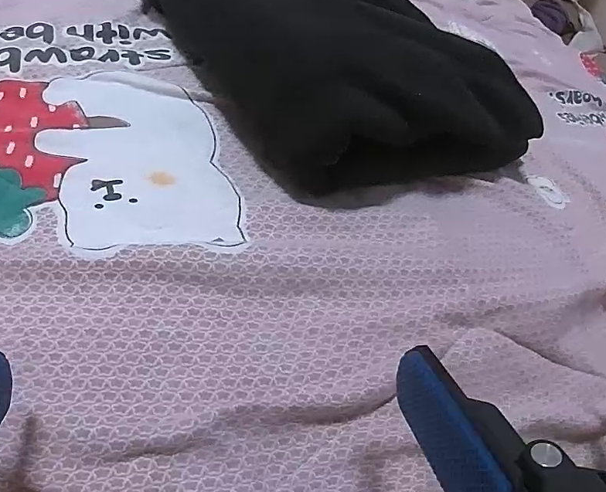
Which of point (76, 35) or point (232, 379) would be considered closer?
point (232, 379)

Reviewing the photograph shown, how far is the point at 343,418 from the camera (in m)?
0.157

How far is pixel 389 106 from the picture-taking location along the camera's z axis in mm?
214

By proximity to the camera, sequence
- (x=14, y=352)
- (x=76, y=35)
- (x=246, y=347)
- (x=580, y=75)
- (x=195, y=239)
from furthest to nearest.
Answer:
(x=580, y=75) → (x=76, y=35) → (x=195, y=239) → (x=246, y=347) → (x=14, y=352)

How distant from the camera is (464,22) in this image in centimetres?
55.2

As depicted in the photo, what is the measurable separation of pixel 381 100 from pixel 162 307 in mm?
134

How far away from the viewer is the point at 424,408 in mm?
105

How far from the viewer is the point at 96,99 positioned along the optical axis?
0.232 meters

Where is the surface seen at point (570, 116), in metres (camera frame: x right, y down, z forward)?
(0.297, -0.132, 0.446)

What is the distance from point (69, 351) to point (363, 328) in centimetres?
10.5

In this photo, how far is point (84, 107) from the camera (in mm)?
225

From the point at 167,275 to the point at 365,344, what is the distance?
77 millimetres

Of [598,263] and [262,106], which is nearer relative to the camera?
[262,106]

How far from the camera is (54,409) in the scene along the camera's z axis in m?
0.121

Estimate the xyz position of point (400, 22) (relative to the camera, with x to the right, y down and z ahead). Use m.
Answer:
(0.065, -0.135, 0.267)

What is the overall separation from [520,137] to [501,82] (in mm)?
38

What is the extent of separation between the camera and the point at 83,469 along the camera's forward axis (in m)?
0.115

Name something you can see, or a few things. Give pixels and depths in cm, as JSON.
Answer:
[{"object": "bedspread", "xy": [125, 318], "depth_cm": 14.9}]
